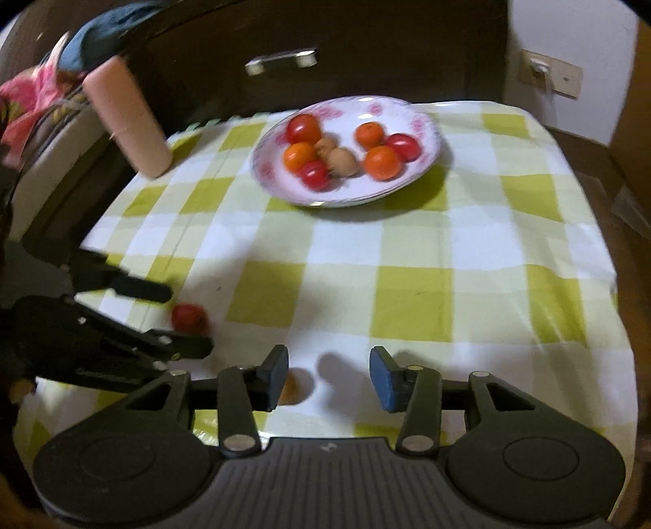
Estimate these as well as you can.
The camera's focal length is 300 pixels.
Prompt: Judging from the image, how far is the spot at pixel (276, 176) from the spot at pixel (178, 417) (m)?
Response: 0.258

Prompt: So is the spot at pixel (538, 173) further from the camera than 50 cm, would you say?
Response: No

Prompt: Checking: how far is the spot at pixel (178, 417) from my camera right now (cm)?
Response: 6.4

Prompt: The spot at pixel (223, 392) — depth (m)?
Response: 0.078

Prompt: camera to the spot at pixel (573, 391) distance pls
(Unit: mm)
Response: 137

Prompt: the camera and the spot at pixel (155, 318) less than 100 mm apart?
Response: No

